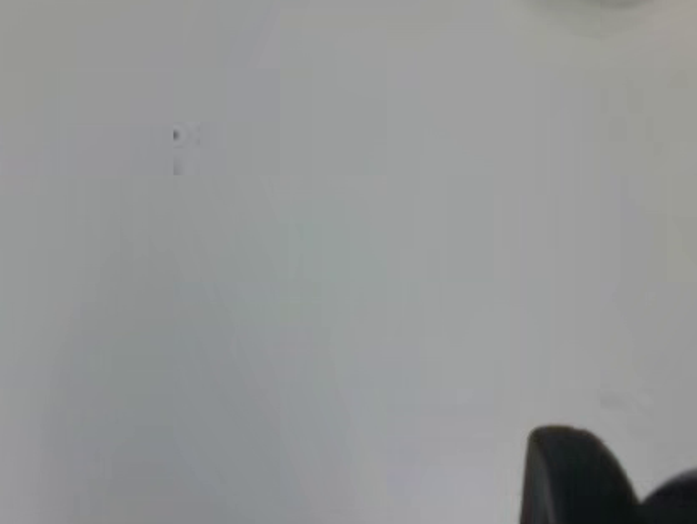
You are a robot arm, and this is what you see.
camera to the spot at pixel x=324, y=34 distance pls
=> In this image, the depth of the spot at pixel x=324, y=34 is roughly 60.7 cm.
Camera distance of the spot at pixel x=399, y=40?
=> The distance between the camera and the spot at pixel x=399, y=40 comes out to 60.6 cm.
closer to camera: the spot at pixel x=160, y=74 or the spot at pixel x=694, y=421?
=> Between the spot at pixel x=160, y=74 and the spot at pixel x=694, y=421, the one closer to the camera is the spot at pixel x=694, y=421.
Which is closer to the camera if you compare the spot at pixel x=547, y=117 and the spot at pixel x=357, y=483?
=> In the depth comparison of the spot at pixel x=547, y=117 and the spot at pixel x=357, y=483, the closer one is the spot at pixel x=357, y=483.
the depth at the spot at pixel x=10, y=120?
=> The range from the camera to the spot at pixel x=10, y=120 is 57.5 cm.
